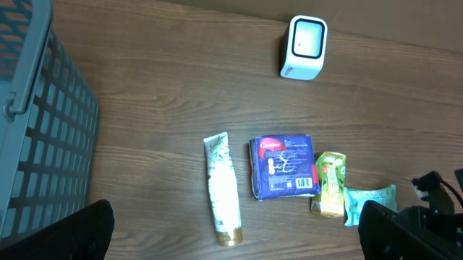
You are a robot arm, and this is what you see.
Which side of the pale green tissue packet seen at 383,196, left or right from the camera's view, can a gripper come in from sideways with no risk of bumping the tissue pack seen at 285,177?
right
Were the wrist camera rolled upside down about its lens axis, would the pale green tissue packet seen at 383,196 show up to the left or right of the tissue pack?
left
